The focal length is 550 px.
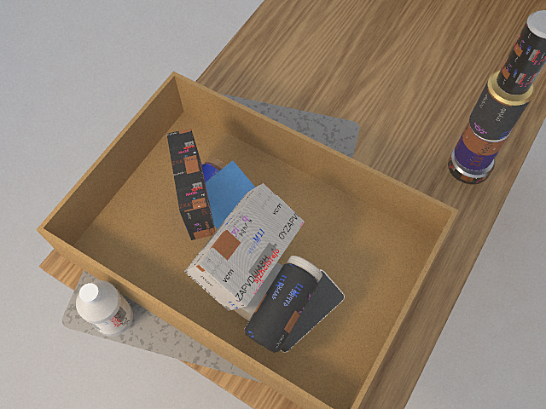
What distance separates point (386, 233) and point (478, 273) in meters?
0.803

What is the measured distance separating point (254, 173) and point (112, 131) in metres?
1.038

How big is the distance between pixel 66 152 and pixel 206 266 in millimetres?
1317

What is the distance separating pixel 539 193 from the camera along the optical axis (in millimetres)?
1844

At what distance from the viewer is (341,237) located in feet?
3.460

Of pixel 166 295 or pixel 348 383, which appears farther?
pixel 166 295

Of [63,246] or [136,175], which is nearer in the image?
[63,246]

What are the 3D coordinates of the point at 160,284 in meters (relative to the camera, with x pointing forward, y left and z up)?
(1.018, 0.206, -0.147)

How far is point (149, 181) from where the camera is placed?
1116mm

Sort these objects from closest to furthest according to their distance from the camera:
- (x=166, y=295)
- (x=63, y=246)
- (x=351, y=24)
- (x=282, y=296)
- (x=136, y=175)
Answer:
(x=282, y=296), (x=63, y=246), (x=166, y=295), (x=136, y=175), (x=351, y=24)

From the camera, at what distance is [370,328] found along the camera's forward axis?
975 millimetres

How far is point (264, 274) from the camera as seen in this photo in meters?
0.871

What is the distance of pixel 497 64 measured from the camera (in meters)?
1.242

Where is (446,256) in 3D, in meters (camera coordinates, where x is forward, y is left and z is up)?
(1.038, -0.324, -0.096)

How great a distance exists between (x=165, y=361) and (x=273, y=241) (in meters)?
0.882

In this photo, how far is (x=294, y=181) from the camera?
1.111 meters

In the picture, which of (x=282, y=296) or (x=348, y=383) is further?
(x=348, y=383)

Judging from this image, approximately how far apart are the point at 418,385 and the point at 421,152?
76.5 centimetres

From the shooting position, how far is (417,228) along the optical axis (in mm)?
1055

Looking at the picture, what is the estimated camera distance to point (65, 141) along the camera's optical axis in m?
1.968

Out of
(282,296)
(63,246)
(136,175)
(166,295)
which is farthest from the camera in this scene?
(136,175)

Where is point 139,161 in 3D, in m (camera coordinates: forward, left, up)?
(1.127, 0.272, 0.088)

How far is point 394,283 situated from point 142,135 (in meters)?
0.559
